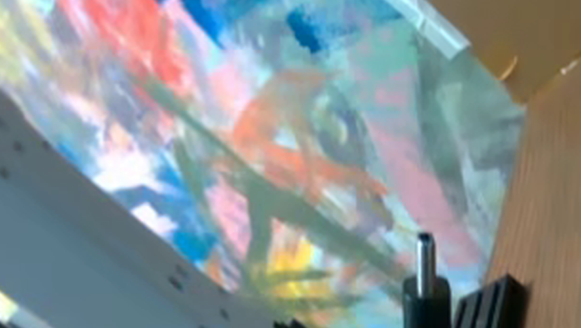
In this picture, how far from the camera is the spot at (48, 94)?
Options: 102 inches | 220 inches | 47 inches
47 inches

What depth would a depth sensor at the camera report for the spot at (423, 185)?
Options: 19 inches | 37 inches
37 inches

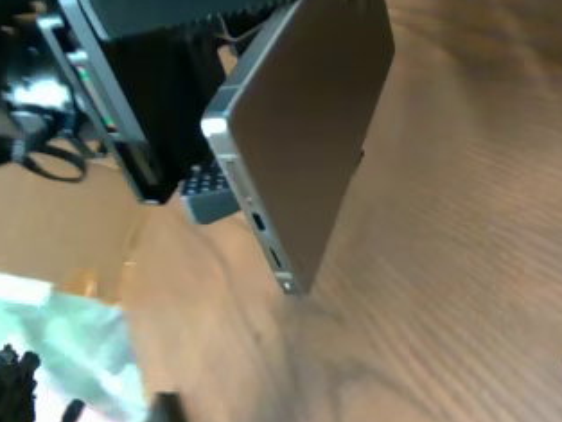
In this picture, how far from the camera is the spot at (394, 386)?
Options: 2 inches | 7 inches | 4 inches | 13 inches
13 inches

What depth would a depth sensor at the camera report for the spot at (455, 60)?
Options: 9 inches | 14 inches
14 inches

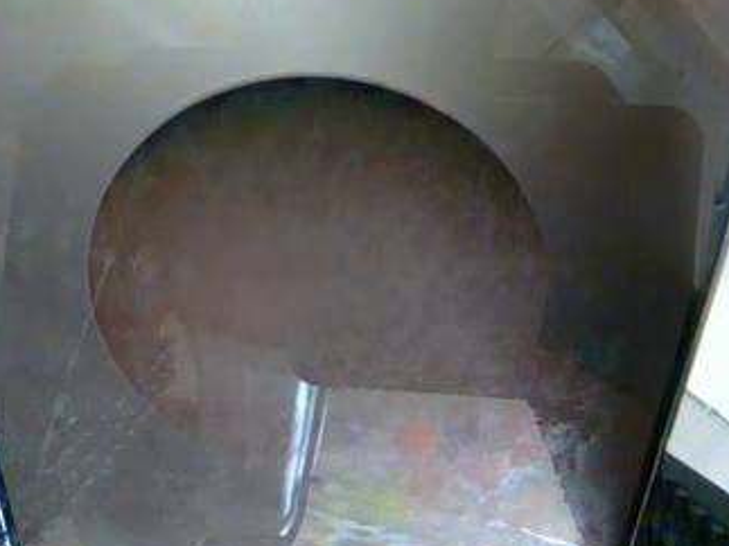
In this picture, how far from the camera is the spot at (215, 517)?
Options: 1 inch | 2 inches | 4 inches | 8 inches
4 inches

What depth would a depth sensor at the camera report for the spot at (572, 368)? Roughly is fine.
3 inches

